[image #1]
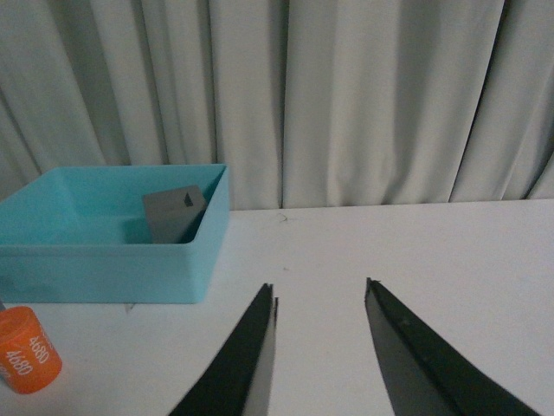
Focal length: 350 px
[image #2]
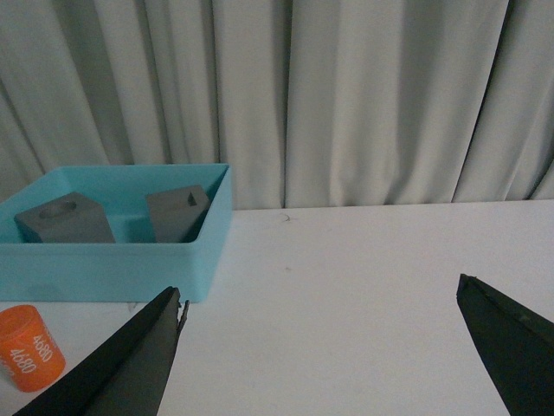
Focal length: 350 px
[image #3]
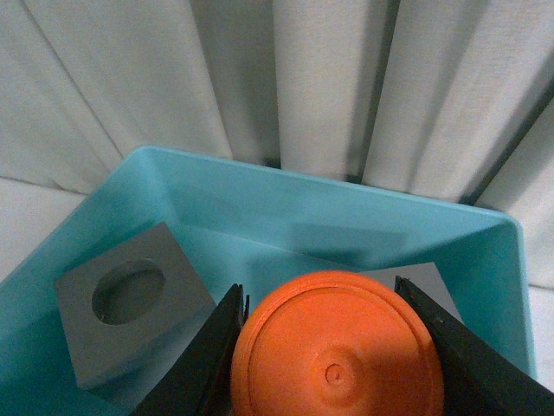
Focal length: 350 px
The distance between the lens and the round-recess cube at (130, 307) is 23.5cm.
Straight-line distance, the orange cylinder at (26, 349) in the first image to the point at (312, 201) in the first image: 47.5cm.
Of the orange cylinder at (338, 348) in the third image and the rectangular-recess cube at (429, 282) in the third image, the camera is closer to the orange cylinder.
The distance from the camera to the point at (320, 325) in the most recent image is 7.8cm.
